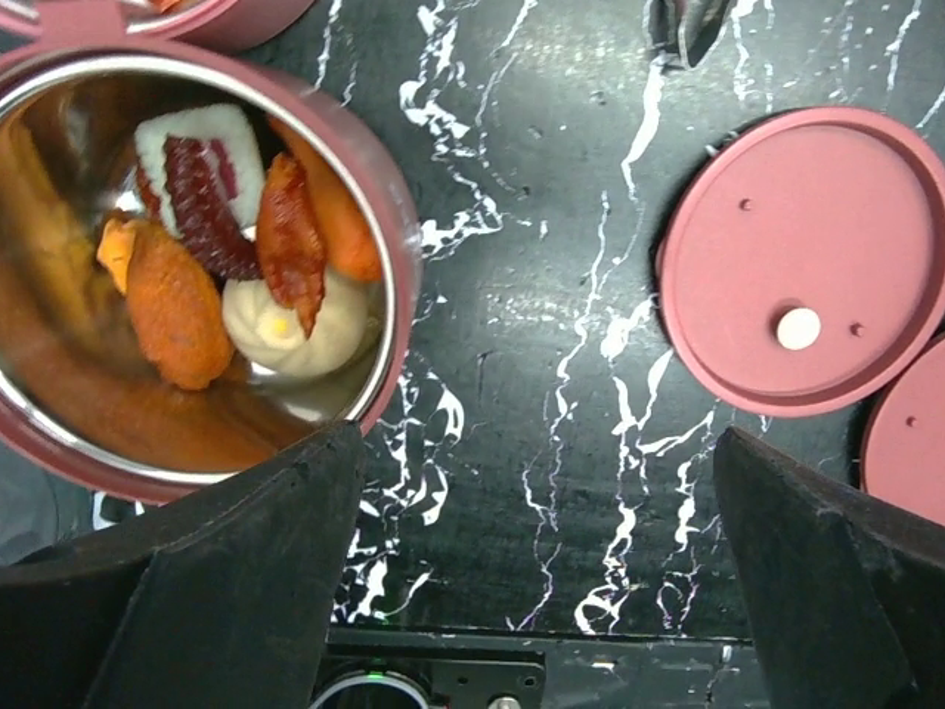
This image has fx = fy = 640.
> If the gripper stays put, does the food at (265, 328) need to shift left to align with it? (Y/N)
N
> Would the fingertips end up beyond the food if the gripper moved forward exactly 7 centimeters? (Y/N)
N
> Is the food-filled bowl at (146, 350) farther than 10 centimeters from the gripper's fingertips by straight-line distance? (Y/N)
Y
